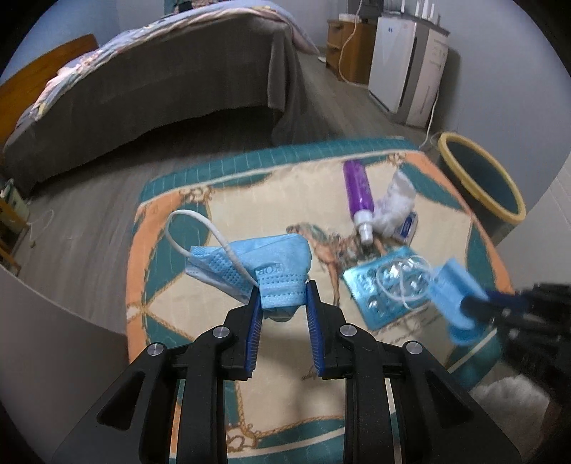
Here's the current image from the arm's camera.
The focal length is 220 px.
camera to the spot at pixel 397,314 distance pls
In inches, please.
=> Roughly 7.6 in
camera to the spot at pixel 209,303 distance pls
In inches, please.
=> Roughly 8.2 in
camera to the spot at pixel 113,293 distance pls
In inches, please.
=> Roughly 16.9 in
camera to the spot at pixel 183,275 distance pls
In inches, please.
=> Roughly 8.8 in
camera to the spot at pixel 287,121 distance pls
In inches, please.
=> Roughly 27.0 in
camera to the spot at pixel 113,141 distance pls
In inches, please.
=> Roughly 25.6 in
